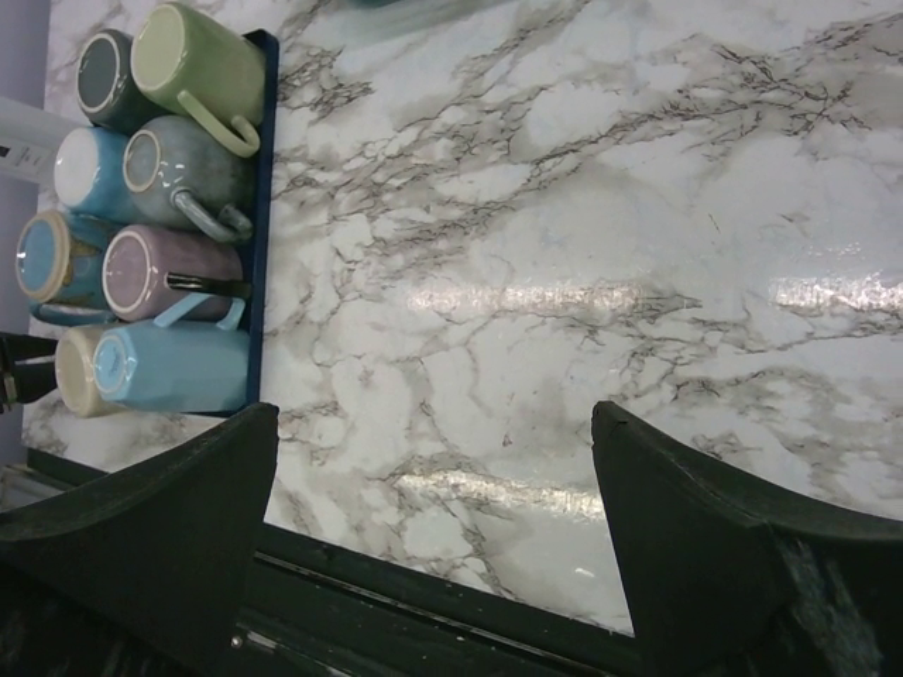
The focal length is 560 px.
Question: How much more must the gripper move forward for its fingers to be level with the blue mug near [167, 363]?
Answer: 188 mm

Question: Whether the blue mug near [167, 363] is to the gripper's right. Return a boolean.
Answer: false

